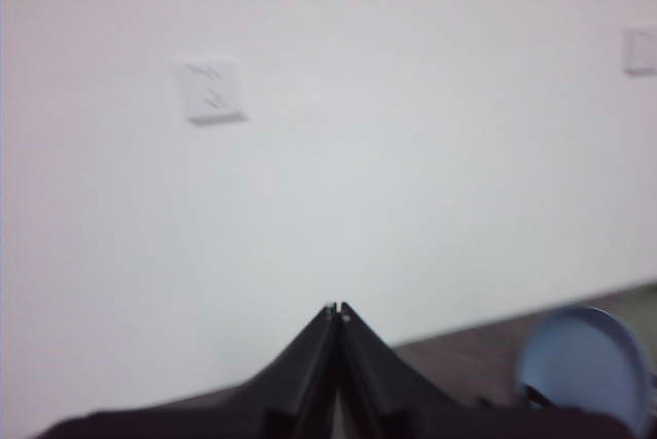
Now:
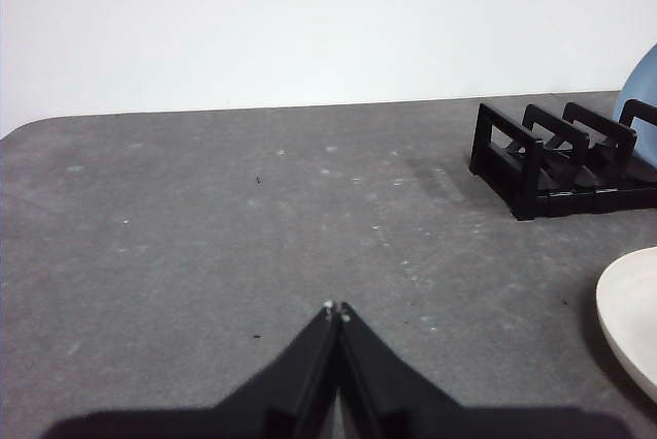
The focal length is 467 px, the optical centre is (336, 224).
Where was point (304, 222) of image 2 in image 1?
out of view
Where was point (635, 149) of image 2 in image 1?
hidden
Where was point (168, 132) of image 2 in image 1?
out of view
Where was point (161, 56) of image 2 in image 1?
[130, 362]
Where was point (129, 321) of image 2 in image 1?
out of view
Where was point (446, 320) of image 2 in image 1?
out of view
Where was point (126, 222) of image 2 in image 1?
out of view
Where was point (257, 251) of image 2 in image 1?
out of view
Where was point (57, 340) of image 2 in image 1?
out of view
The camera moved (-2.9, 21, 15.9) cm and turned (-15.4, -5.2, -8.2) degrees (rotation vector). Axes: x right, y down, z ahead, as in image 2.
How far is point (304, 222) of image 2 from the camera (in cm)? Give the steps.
Same point in image 1: out of view, so can't triangulate
Estimated depth ≈ 43.4 cm
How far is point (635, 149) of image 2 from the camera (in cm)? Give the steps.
Same point in image 1: hidden, so can't triangulate
Estimated depth ≈ 50.2 cm
